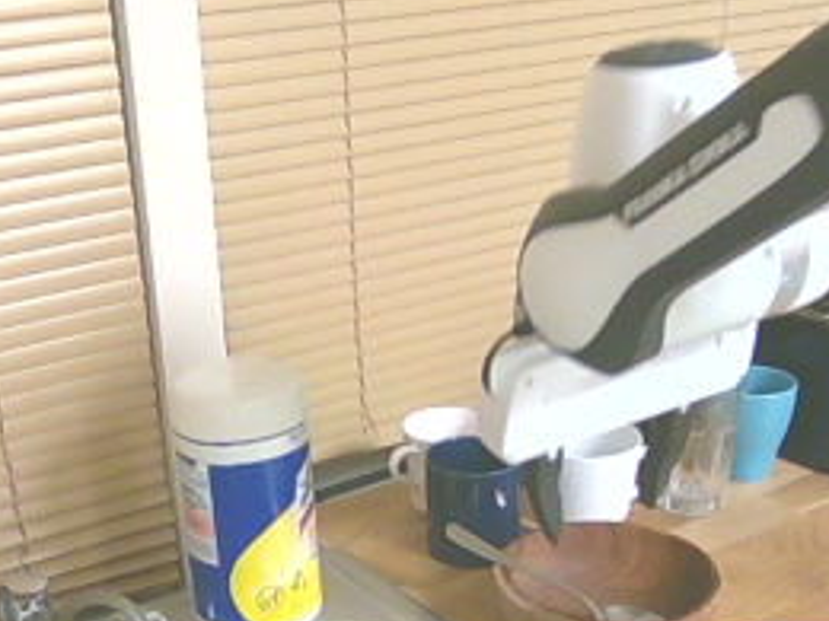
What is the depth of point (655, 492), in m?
0.915
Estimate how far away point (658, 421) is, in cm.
88.6
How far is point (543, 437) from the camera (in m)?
0.825
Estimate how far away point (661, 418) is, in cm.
88.1
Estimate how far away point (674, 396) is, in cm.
85.2
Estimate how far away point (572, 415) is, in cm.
82.4
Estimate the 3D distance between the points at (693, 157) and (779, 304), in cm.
14.8
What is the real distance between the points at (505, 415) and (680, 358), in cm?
13.4
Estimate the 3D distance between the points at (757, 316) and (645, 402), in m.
0.180
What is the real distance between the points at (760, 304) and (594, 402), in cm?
17.9
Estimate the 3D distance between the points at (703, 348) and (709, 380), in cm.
2.8
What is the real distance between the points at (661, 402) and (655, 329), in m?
0.235
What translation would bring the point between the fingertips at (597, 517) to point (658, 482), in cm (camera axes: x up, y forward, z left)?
2.6, -1.4, -4.0
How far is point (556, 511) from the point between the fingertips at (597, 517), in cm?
5.6
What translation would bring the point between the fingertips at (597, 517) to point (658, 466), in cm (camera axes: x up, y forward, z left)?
3.7, -2.0, -3.8
